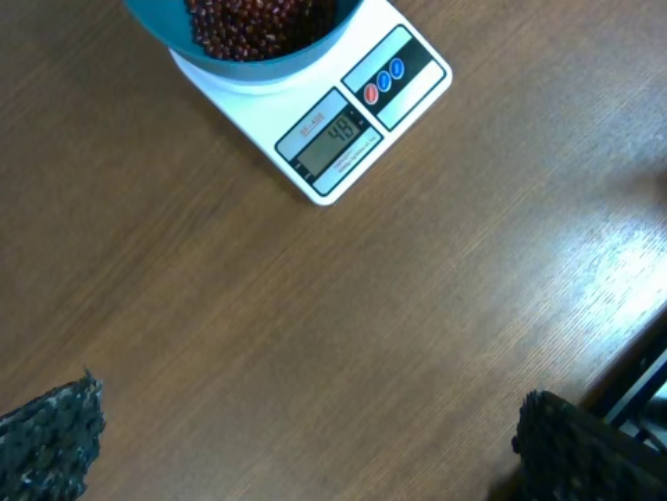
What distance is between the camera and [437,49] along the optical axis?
378mm

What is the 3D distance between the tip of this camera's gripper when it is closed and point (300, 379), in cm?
26.7

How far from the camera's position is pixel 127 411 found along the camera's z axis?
1.132 feet

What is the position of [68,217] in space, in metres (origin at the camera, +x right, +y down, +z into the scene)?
(-0.213, -0.026, 0.354)

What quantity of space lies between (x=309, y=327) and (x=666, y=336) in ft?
0.92

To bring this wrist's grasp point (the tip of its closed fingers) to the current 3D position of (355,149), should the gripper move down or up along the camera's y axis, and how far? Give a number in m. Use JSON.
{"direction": "up", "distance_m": 0.112}

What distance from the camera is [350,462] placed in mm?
350

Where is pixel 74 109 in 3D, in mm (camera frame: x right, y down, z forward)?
(-213, -116, 361)

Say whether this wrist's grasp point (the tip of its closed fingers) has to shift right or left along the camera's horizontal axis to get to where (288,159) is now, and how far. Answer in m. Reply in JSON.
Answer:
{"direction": "left", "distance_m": 0.031}

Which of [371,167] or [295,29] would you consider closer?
[295,29]

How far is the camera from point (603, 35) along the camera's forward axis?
0.39 metres

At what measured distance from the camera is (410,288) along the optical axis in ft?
1.19

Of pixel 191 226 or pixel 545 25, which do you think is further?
pixel 545 25

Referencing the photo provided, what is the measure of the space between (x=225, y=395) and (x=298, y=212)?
15.5 cm

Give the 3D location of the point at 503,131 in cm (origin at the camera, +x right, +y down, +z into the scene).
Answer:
(14.0, -9.8, 37.5)

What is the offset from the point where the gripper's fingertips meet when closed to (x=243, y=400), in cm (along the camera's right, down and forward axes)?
(-6.6, 8.3, 25.5)

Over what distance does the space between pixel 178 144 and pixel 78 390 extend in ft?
1.01

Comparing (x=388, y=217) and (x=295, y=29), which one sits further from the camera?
(x=388, y=217)

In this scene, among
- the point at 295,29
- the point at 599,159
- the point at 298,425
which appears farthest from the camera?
the point at 599,159

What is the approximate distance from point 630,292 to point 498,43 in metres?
0.23

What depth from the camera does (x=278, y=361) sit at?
0.35m

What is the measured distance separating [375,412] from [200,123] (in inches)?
10.65

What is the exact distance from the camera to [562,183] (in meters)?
0.38

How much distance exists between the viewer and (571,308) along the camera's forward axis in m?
0.37

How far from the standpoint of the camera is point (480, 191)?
0.37 metres

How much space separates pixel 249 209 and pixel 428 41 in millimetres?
205

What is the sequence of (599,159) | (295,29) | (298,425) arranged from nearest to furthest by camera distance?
(295,29) < (298,425) < (599,159)
